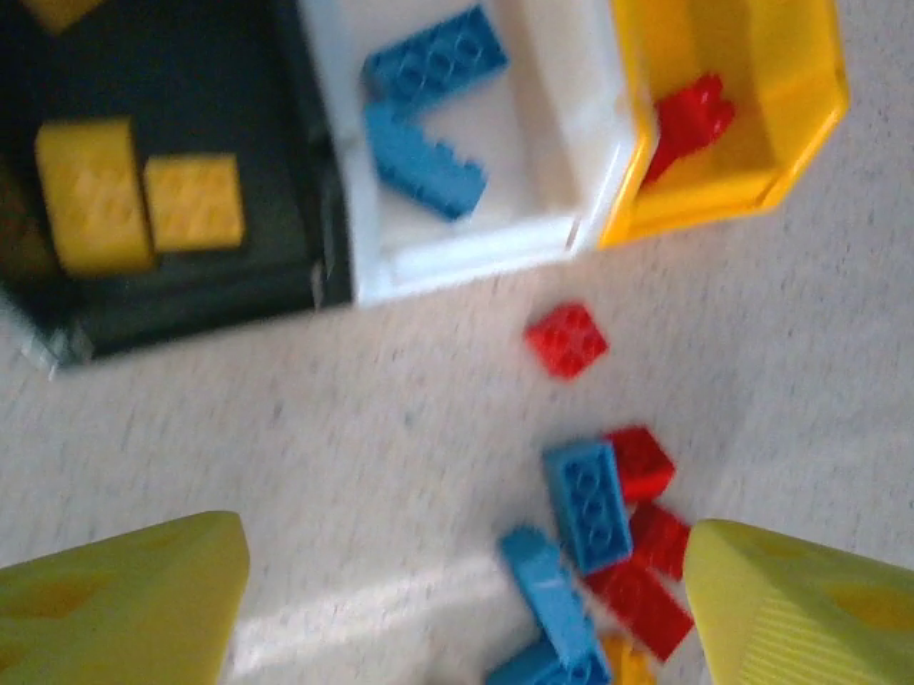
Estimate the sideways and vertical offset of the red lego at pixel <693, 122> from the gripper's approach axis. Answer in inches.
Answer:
right by 4.5 inches; up by 1.8 inches
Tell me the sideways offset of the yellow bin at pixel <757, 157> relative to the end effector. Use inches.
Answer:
right by 6.3 inches
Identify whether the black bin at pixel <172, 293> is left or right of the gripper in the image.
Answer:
left
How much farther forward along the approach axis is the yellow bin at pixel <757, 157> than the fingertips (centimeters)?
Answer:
25.1 centimeters
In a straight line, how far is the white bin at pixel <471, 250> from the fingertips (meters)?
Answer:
0.172 meters
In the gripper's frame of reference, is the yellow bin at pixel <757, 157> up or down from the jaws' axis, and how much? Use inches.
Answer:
up by 1.0 inches
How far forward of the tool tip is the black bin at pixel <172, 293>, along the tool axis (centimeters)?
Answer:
12.7 centimeters
